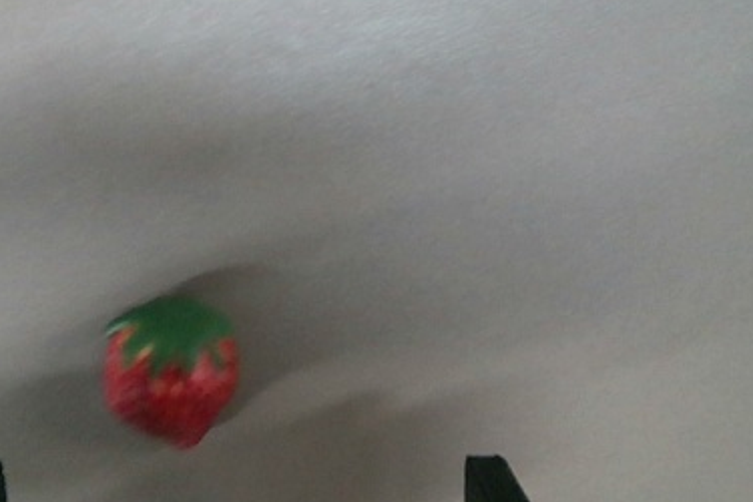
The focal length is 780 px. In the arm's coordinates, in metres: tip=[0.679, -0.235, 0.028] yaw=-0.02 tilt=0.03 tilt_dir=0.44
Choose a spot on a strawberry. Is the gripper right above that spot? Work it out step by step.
Strawberry: pixel (173, 370)
Going straight down, the gripper lands at: (240, 414)
Error right in the picture ≈ -0.014 m
Error up in the picture ≈ 0.019 m
Picture right, in the arm's axes = (cos(yaw), sin(yaw)) = (cos(-0.02), sin(-0.02)) = (1.000, -0.020)
Picture up, in the arm's axes = (-sin(yaw), cos(yaw)) = (0.020, 1.000)
Move = error right * picture right + error up * picture up = -0.014 * (1.000, -0.020) + 0.019 * (0.020, 1.000) = (-0.014, 0.019) m
Goal = tip + move = (0.679, -0.235) + (-0.014, 0.019) = (0.665, -0.216) m
Length of the move = sqrt((-0.014)^2 + 0.019^2) = 0.024 m
Lined up (within 0.02 m)? 0.024 >= 0.02, so no
